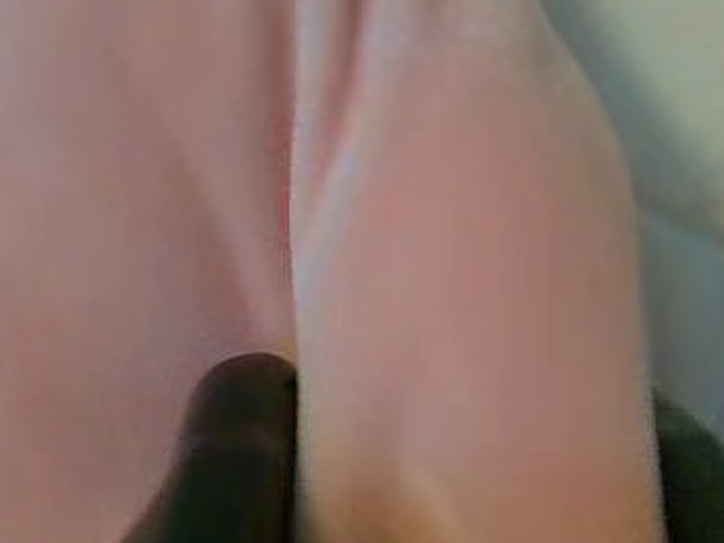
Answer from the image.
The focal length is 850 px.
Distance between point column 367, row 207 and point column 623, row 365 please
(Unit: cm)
Approximately 3.1 centimeters.
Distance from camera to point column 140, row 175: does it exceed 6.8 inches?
no
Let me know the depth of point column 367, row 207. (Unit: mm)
89 millimeters from the camera.
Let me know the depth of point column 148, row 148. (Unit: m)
Somewhere near 0.106 meters.
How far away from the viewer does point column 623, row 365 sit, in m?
0.077 meters.
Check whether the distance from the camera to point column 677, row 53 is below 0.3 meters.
yes
